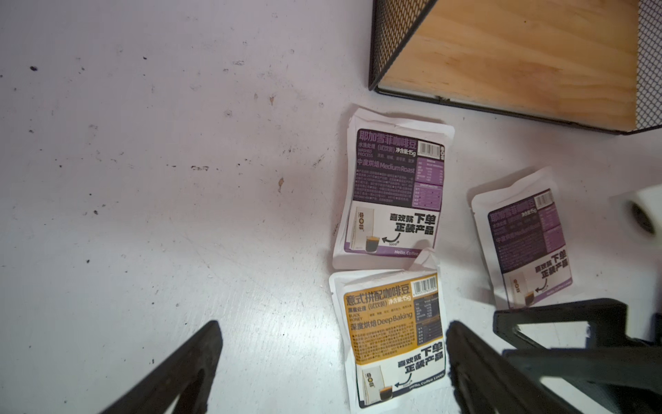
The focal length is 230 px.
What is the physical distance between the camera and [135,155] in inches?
6.54

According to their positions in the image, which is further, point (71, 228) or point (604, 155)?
point (604, 155)

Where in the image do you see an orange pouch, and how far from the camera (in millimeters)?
[393,333], 183 millimeters

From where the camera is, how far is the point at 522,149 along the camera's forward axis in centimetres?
23.2

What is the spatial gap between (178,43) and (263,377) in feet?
0.809

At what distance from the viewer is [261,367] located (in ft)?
0.589

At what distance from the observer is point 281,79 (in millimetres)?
187

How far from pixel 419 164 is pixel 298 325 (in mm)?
157

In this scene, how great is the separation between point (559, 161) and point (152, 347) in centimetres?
39.9

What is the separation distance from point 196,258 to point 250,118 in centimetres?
10.8

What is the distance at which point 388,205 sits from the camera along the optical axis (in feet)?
0.620

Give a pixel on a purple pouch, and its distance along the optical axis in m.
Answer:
(394, 190), 0.189 m

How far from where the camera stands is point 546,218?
0.224 metres

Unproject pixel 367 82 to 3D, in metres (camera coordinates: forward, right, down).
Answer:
(0.201, 0.031, -0.099)

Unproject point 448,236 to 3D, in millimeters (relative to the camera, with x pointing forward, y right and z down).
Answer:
(214, 108, 28)

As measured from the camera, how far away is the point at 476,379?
7.7 cm

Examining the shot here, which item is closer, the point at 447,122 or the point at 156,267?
the point at 156,267

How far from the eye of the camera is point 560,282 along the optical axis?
0.752 ft

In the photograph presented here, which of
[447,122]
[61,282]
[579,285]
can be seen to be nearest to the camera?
[61,282]
